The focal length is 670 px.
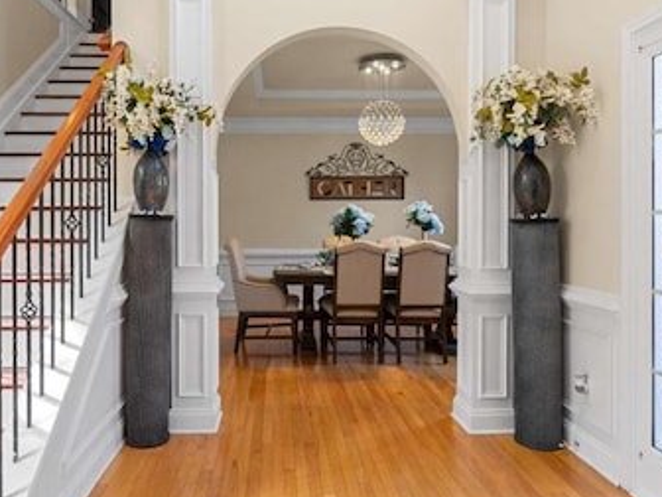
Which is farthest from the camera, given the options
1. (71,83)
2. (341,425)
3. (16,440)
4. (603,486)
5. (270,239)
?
(270,239)

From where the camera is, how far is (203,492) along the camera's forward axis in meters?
3.06

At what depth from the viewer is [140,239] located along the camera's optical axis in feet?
11.5

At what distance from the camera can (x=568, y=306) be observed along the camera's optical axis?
377 centimetres

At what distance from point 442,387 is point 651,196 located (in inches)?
97.0

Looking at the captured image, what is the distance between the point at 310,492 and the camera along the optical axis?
3.10 meters

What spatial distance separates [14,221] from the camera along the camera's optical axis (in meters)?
2.19

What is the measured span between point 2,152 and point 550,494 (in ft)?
13.0

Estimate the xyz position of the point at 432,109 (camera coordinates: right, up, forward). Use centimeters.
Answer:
(131, 183, 883)

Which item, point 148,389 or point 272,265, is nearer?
point 148,389

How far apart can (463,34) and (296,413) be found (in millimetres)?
2555

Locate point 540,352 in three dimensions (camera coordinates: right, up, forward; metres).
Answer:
(1.11, -0.55, 3.73)

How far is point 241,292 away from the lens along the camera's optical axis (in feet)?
20.4

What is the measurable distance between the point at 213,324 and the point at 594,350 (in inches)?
80.4

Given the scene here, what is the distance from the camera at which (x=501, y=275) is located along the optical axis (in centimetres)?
400

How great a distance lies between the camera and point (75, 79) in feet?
18.0

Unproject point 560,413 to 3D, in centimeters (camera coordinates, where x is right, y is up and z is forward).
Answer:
(122, -88, 377)

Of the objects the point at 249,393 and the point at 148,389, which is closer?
the point at 148,389

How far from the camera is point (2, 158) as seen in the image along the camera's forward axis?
441 cm

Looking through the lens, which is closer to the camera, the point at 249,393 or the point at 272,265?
the point at 249,393

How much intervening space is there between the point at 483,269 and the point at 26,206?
2.61m

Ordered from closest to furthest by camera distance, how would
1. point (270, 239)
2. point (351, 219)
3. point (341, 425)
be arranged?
point (341, 425) < point (351, 219) < point (270, 239)

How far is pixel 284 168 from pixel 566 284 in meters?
5.59
